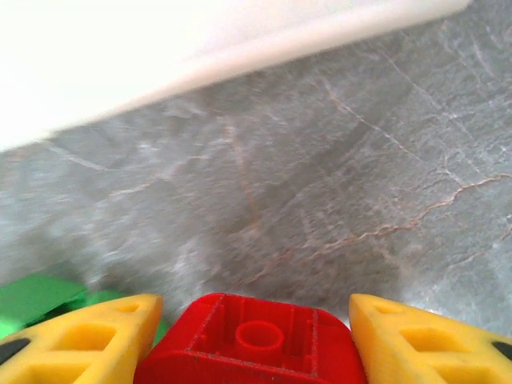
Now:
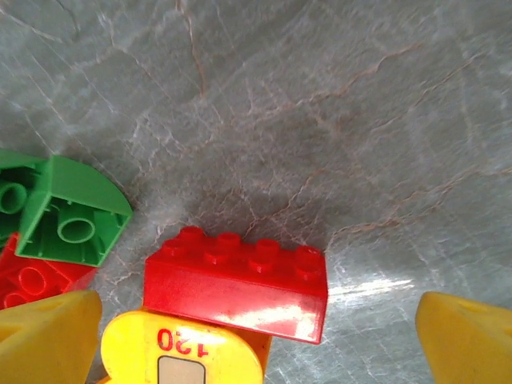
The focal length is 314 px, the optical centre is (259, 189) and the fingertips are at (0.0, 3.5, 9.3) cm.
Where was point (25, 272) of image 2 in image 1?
out of view
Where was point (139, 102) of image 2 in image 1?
[182, 232]
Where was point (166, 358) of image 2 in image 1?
out of view
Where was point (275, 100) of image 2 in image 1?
[335, 233]
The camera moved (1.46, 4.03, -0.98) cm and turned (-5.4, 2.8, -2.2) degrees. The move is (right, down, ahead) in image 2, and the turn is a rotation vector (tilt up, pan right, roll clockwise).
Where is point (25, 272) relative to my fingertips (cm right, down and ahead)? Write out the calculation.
In image 1: out of view, so can't triangulate
Depth by eye ≈ 13.0 cm
Right of the camera = (x − centre x) × depth ÷ focal length = (25 − 259) × 13.0 ÷ 314 = -9.7 cm
Down from the camera = (y − centre y) × depth ÷ focal length = (272 − 189) × 13.0 ÷ 314 = 3.4 cm
Offset = (right, down, depth) − fingertips = (-9.7, 3.4, 13.0) − (0.0, 3.5, 9.3) = (-9.7, -0.1, 3.7) cm
If I closed now, would that point be between the fingertips? no
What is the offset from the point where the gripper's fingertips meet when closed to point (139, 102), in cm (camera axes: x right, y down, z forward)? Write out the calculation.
In image 1: (182, 232)
Lens distortion: small
Without the rotation = (182, 232) rotated by (5.4, -2.8, 2.2) degrees = (165, 199)
Disparity in y = 199 − 102 = 97 px
Pixels from centre = 199 − 189 = 10 px
Depth = (focal length × move down − pixels from centre × move ahead) ÷ disparity = (314 × 4.03 − 10 × (-0.98)) ÷ 97 = (1265.42 − (-9.8)) ÷ 97 = 1275.22 ÷ 97 = 13.1 cm
Right of the camera = (x − centre x) × depth ÷ focal length = (139 − 259) × 13.1 ÷ 314 = -5.0 cm
Down from the camera = (y − centre y) × depth ÷ focal length = (102 − 189) × 13.1 ÷ 314 = -3.6 cm
Offset = (right, down, depth) − fingertips = (-5.0, -3.6, 13.1) − (0.0, 3.5, 9.3) = (-5.0, -7.1, 3.8) cm
If I closed now, would that point be between the fingertips? no
